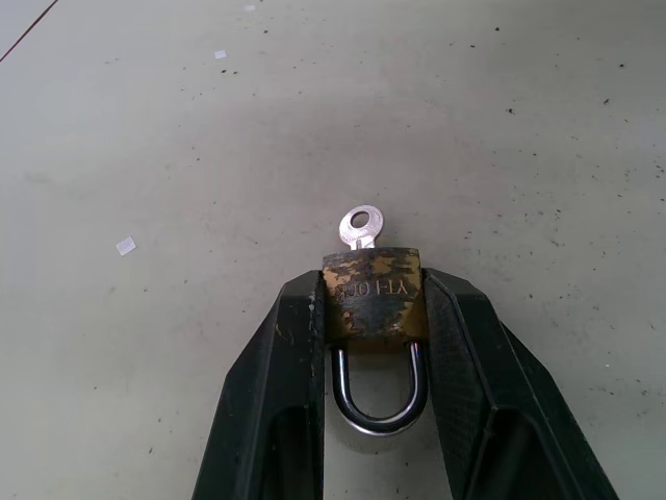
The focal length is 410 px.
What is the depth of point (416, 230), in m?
0.109
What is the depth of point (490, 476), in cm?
6.3
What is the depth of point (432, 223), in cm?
11.0
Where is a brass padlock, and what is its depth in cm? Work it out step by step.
Location: (376, 304)
Endpoints: (327, 322), (426, 317)
Apparent size = sqrt((426 - 327)^2 + (322 - 317)^2) = 99 px
Physical size: about 2.1 cm
Depth = focal length * physical size / apparent size = 410 * 2.1 / 99 = 8.7 cm
